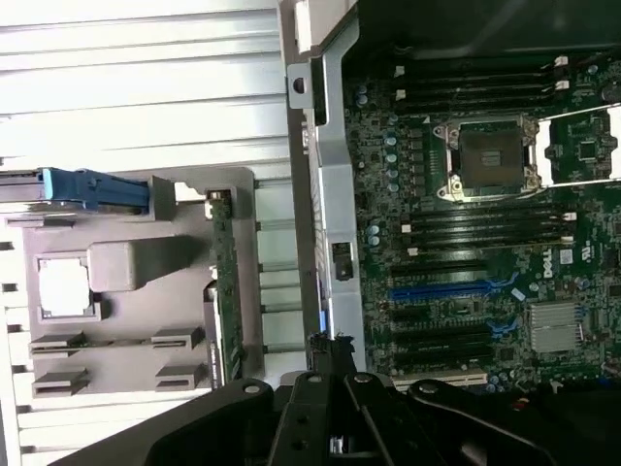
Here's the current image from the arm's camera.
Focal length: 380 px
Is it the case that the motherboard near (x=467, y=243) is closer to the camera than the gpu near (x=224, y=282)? nope
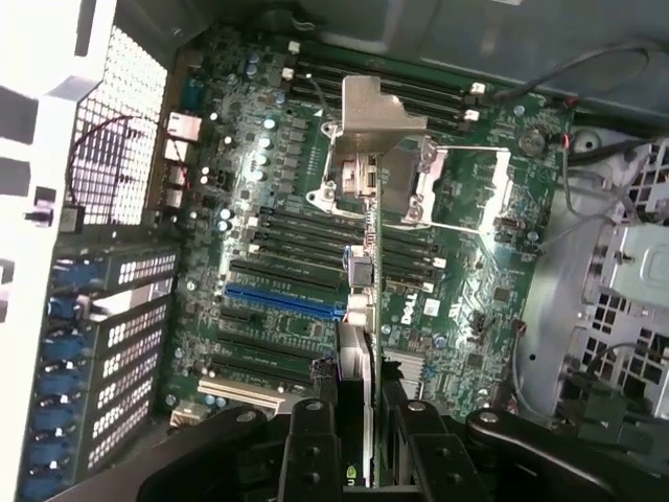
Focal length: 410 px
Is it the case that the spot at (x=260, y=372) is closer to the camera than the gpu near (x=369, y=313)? nope
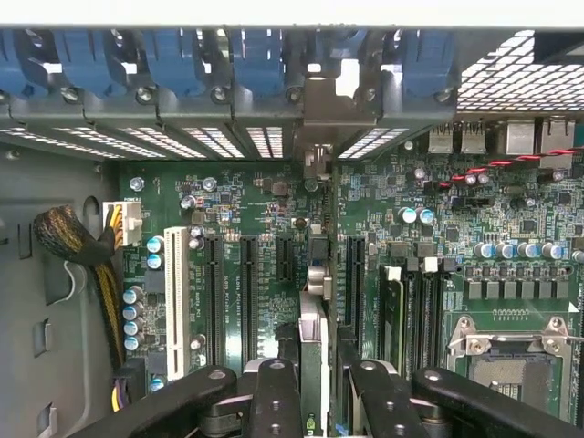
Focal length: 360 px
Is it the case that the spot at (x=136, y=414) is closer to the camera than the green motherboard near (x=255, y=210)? yep
